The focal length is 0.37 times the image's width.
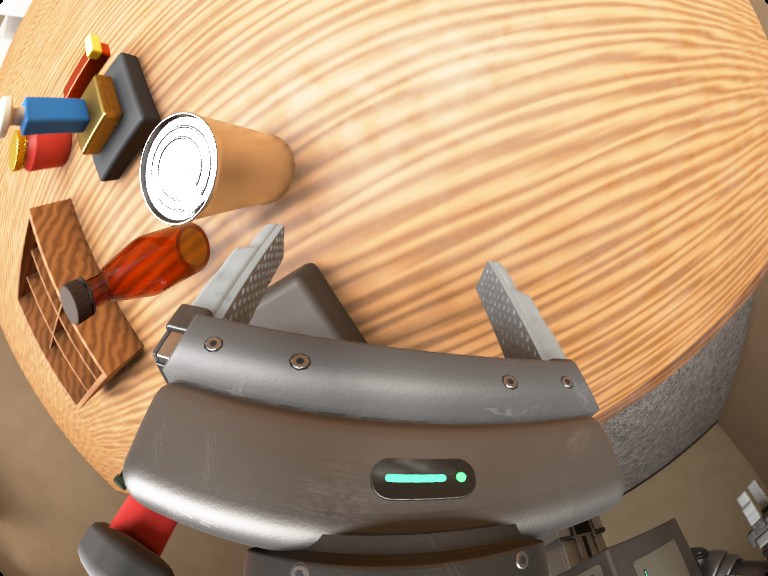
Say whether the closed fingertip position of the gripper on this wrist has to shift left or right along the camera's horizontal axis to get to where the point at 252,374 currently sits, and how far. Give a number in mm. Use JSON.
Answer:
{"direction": "left", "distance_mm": 28}

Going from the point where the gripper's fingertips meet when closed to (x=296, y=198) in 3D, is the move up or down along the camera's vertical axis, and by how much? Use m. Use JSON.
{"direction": "up", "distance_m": 0.058}

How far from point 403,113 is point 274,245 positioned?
5.86 inches

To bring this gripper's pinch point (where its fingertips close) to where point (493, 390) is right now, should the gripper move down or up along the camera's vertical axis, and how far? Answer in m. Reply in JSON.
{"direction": "down", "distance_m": 0.040}

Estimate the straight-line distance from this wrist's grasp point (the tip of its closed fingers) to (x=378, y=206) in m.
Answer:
0.086

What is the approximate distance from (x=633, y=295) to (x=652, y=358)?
0.127 metres

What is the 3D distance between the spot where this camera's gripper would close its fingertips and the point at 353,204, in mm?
91

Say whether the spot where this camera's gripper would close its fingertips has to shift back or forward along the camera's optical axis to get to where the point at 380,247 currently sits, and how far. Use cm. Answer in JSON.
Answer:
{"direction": "forward", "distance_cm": 8.2}

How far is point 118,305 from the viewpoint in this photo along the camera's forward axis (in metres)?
0.278

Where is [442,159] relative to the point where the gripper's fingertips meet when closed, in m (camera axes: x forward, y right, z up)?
(0.054, 0.044, 0.084)

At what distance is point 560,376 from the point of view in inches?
2.70

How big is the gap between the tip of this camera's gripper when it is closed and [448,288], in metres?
0.107

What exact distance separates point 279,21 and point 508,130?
22.2 cm

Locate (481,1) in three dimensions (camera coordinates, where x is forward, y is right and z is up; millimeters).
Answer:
(148, 84, 246)

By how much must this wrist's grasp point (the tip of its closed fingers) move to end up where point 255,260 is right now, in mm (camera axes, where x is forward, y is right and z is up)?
(-43, -54, -5)

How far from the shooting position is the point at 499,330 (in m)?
0.127

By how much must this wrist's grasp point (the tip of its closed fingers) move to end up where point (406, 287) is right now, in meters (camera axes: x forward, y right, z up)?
(0.093, 0.018, -0.016)

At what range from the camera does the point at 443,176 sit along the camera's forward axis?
21.0 cm

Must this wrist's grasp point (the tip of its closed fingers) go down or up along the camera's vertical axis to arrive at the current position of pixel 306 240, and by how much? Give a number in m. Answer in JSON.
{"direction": "up", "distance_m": 0.024}

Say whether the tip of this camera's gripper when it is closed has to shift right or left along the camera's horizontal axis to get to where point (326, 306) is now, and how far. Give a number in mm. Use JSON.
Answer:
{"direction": "left", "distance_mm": 45}
